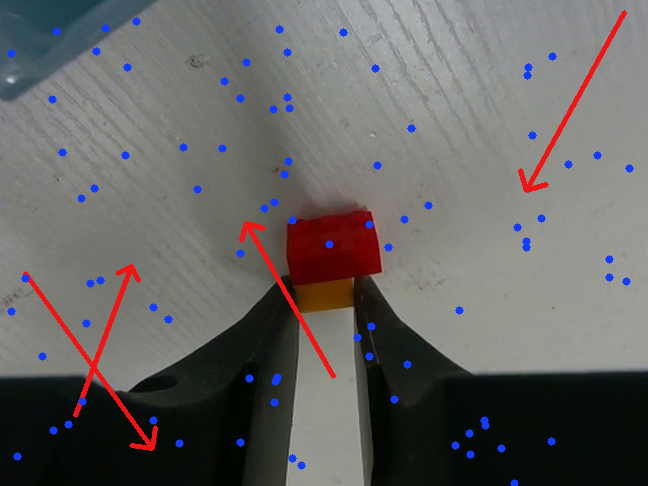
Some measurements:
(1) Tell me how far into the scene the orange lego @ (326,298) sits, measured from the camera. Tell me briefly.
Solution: Approximately 0.143 m.
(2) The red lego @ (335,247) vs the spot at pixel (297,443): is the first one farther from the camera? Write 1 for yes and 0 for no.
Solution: 0
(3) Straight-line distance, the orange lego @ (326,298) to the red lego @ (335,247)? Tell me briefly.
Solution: About 0.017 m.
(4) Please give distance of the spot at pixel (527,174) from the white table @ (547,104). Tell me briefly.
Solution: About 0.021 m.
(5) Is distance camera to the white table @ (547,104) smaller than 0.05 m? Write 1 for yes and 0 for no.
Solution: 0
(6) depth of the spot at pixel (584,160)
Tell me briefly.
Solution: Looks like 0.142 m.
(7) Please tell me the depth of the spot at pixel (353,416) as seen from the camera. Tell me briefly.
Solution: About 0.190 m.
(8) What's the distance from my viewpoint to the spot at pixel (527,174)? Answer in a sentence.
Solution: I'd say 0.142 m.
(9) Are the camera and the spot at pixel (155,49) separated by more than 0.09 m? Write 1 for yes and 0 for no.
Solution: 1
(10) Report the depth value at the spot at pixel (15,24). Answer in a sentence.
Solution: The depth is 0.106 m.
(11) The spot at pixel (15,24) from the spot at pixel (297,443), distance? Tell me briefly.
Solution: ~0.160 m
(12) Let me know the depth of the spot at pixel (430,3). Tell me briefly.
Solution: About 0.114 m.
